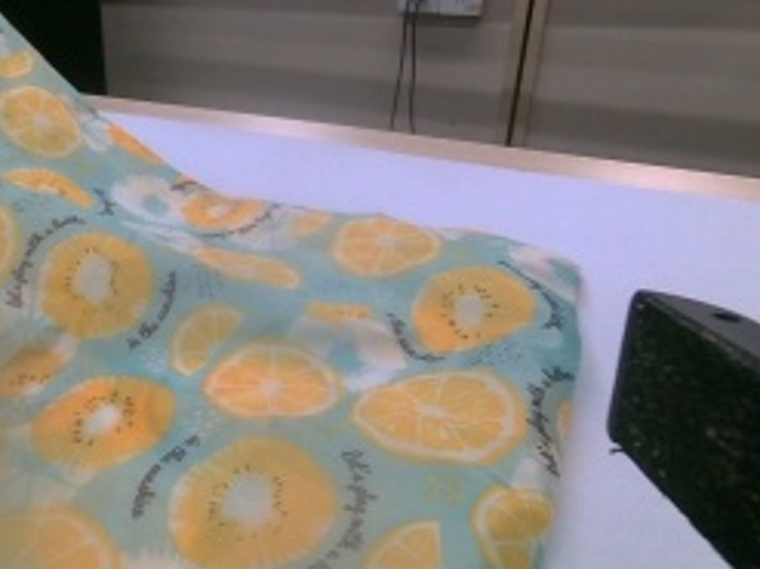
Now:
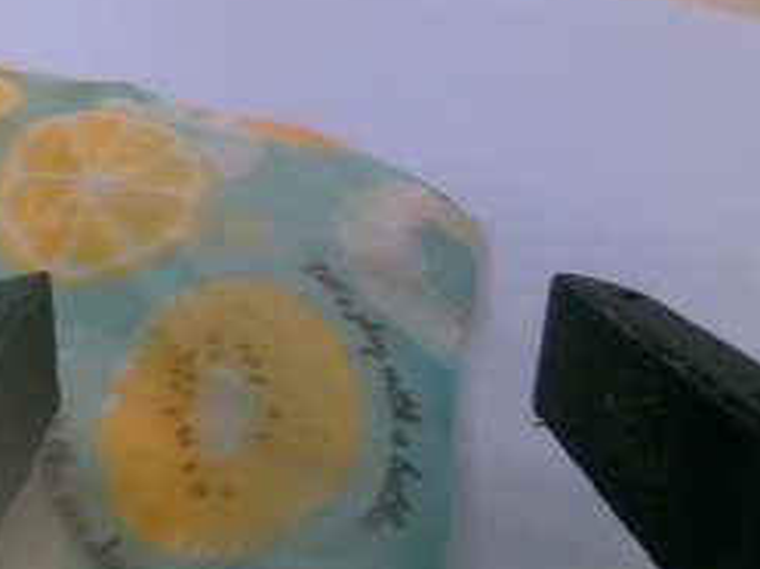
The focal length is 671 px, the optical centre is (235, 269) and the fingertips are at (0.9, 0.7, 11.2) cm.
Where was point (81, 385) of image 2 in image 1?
[396, 309]
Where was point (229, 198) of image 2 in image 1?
[453, 246]
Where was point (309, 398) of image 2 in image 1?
[510, 299]
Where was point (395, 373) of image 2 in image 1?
[547, 294]
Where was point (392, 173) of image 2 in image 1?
[528, 244]
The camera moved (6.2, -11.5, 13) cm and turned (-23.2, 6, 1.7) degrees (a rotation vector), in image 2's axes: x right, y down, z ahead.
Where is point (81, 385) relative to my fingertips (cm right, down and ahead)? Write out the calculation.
In image 1: (396, 309)
Lens distortion: small
Corrected for the turn = (396, 309) rotated by (23.2, -6, -1.7) degrees = (327, 25)
Disparity in y = 25 - 385 = -360 px
Pixels from centre = 25 - 269 = -244 px
Depth = (focal length * move down - pixels from centre * move ahead) / disparity = (671 * (-11.5) - (-244) * 13) / (-360) = (-7716.5 - (-3172)) / (-360) = -4544.5 / (-360) = 12.6 cm
Right of the camera = (x - centre x) * depth / focal length = (81 - 235) * 12.6 / 671 = -2.9 cm
Down from the camera = (y - centre y) * depth / focal length = (385 - 269) * 12.6 / 671 = 2.2 cm
Offset = (right, down, depth) - fingertips = (-2.9, 2.2, 12.6) - (0.9, 0.7, 11.2) = (-3.8, 1.5, 1.4) cm
Between the fingers? no
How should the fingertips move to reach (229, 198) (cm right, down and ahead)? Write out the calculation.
In image 1: (453, 246)
Lens distortion: small
Corrected for the turn = (453, 246) rotated by (23.2, -6, -1.7) degrees = (390, -47)
Disparity in y = -47 - 198 = -245 px
Pixels from centre = -47 - 269 = -316 px
Depth = (focal length * move down - pixels from centre * move ahead) / disparity = (671 * (-11.5) - (-316) * 13) / (-245) = (-7716.5 - (-4108)) / (-245) = -3608.5 / (-245) = 14.7 cm
Right of the camera = (x - centre x) * depth / focal length = (229 - 235) * 14.7 / 671 = -0.1 cm
Down from the camera = (y - centre y) * depth / focal length = (198 - 269) * 14.7 / 671 = -1.6 cm
Offset = (right, down, depth) - fingertips = (-0.1, -1.6, 14.7) - (0.9, 0.7, 11.2) = (-1.0, -2.3, 3.5) cm
Between the fingers? no
